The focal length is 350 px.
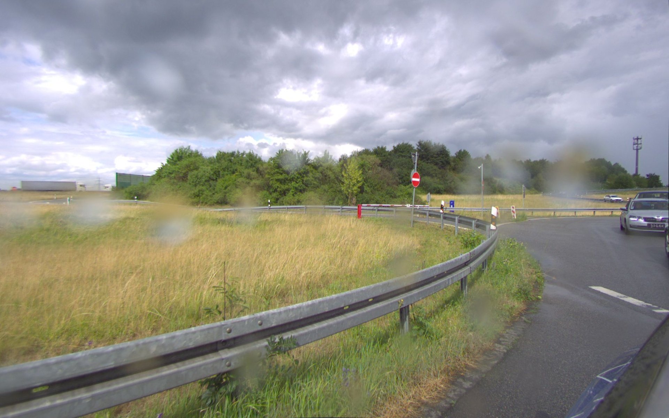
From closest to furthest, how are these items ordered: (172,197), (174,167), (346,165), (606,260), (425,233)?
(606,260) → (425,233) → (346,165) → (172,197) → (174,167)

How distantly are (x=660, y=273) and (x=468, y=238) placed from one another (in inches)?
243

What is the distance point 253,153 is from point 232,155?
7.97 metres

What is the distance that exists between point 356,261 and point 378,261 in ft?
2.77

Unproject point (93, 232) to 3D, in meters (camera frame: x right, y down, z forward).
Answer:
(-13.00, 1.46, 19.01)

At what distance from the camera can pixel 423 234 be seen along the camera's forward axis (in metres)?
15.0

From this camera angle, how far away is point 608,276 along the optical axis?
661 centimetres

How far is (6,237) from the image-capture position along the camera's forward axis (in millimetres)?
16025

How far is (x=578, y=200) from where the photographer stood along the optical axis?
70.7 m

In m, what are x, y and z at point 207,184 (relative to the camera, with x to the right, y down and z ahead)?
(-20.82, -3.40, 58.74)

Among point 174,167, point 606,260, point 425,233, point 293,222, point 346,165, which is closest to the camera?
point 606,260

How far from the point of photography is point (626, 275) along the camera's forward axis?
21.7ft

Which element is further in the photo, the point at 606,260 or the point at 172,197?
the point at 172,197

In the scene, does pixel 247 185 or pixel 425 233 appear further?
pixel 247 185

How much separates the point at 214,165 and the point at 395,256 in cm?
5614

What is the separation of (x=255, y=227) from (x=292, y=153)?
39726 millimetres

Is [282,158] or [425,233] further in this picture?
[282,158]

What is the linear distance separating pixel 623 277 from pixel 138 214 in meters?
31.2

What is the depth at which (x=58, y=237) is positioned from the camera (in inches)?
660

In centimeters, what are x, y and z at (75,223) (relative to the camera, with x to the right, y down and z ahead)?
(-1566, 106, 2123)

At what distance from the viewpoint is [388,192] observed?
49686 millimetres

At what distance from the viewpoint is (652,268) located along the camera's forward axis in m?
7.20

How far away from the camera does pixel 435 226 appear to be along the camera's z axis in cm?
1682
